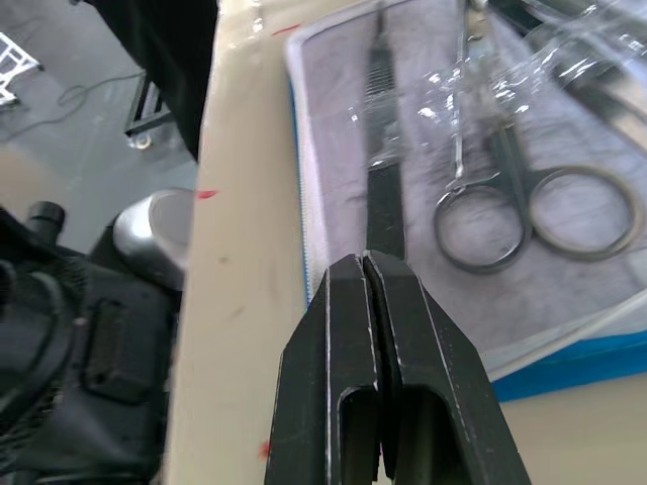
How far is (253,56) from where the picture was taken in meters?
0.203

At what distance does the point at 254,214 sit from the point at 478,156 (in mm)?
74

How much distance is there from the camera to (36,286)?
234 millimetres

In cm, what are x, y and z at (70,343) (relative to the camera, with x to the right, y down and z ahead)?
(-14.8, 6.0, 22.8)

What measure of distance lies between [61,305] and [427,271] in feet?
0.750

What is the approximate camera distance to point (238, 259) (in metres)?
0.129

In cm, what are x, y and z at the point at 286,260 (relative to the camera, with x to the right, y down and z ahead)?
(-1.1, 0.6, 12.1)

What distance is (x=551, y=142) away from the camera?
111 millimetres

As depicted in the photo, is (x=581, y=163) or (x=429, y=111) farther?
(x=429, y=111)

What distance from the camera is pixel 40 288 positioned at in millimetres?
235

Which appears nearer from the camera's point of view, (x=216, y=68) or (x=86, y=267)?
(x=216, y=68)

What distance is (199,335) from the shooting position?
0.118 m

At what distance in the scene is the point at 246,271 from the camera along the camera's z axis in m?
0.125

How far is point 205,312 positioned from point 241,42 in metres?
0.162

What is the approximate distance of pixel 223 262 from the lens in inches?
5.15

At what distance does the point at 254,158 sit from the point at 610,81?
0.117 meters

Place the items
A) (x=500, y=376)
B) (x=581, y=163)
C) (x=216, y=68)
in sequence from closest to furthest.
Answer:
(x=500, y=376) < (x=581, y=163) < (x=216, y=68)

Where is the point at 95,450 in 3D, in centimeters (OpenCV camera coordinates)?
(-12.9, 11.8, 22.1)

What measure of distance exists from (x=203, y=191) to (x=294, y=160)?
0.040 m

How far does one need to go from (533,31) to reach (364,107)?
0.061 m

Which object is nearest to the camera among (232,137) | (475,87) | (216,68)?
(475,87)

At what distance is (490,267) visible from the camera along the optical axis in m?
0.098

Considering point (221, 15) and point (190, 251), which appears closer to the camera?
point (190, 251)
